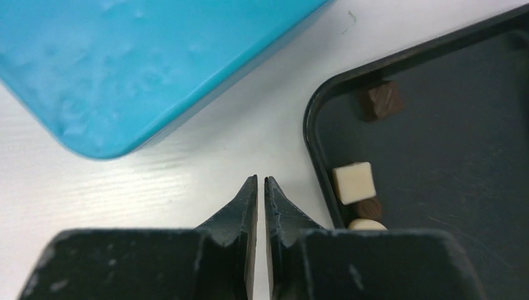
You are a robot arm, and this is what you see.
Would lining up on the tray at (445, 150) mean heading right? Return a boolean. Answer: true
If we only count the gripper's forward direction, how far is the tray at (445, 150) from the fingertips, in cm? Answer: 6.1 cm
